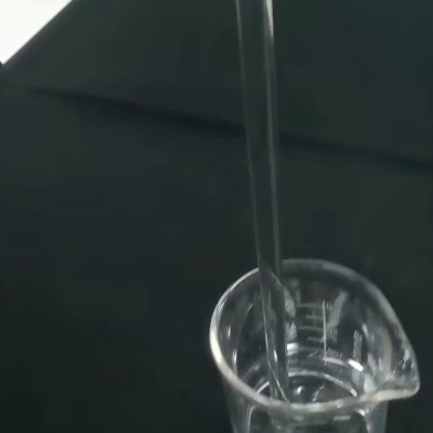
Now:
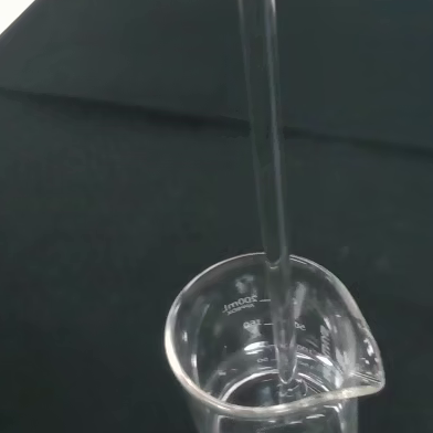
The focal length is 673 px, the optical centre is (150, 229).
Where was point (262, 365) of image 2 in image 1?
[291, 365]
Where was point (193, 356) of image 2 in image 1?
[234, 350]
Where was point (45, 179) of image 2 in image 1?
[80, 177]
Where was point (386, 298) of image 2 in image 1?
[411, 307]
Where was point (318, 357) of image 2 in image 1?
[349, 361]
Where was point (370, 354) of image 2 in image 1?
[406, 360]
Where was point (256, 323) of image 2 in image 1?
[293, 325]
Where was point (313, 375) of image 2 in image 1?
[341, 378]
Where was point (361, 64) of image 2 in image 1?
[391, 78]
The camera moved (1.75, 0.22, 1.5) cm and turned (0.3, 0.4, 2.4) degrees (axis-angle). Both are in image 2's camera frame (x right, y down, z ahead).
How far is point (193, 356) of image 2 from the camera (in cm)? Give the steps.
Match in image 1: (234, 350)
Lens distortion: small
Without the rotation = (234, 350) rotated by (-0.3, -0.4, -2.4) degrees = (234, 350)
Parallax in x = 234 - 193 = 41 px
Pixels from centre = 234 - 150 = 84 px
Depth = (focal length · move right - pixels from centre · move ahead) / parallax = (673 · 1.75 - 84 · 1.5) / 41 = (1177.75 - 126) / 41 = 1051.75 / 41 = 25.7 cm
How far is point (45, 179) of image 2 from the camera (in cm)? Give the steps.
Match in image 1: (80, 177)
Lens distortion: small
Without the rotation = (80, 177) rotated by (-0.3, -0.4, -2.4) degrees = (73, 184)
Parallax in x = 73 - 45 = 28 px
Pixels from centre = 73 - 150 = -77 px
Depth = (focal length · move right - pixels from centre · move ahead) / parallax = (673 · 1.75 - (-77) · 1.5) / 28 = (1177.75 - (-115.5)) / 28 = 1293.25 / 28 = 46.2 cm
